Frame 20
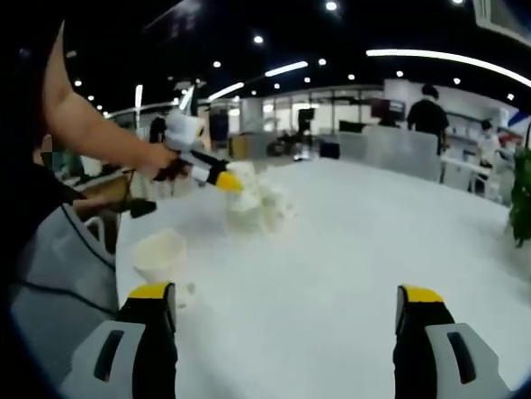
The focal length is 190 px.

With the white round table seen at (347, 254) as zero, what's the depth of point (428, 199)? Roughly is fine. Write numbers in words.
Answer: nineteen centimetres
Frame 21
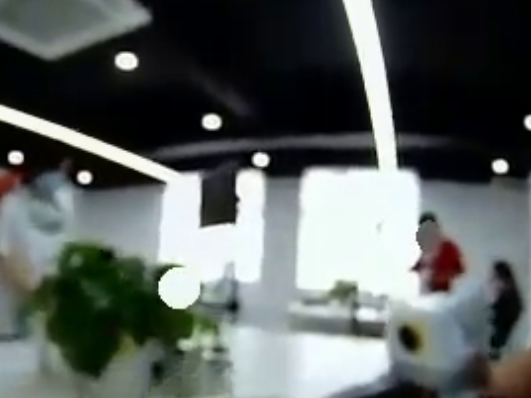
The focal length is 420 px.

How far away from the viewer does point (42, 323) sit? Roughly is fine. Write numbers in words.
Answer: seventy-two centimetres
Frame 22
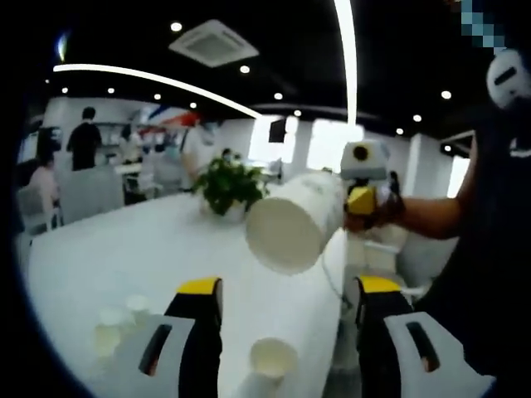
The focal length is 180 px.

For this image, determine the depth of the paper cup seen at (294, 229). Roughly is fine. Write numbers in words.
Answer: nine centimetres
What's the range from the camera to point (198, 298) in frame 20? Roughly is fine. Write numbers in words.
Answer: twenty-three centimetres
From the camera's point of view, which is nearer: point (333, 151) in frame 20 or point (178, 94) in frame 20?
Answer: point (333, 151) in frame 20
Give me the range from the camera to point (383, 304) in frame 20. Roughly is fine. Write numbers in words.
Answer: nineteen centimetres
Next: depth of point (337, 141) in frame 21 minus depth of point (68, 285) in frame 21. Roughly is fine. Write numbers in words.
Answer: four hundred nineteen centimetres
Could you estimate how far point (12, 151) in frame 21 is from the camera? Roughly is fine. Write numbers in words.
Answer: five hundred twenty-two centimetres
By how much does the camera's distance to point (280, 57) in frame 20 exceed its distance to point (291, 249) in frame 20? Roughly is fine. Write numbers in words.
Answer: three hundred twenty centimetres
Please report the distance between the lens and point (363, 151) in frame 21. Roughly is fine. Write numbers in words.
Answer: five hundred forty-nine centimetres
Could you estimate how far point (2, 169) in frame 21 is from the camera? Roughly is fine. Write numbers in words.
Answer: five hundred eight centimetres
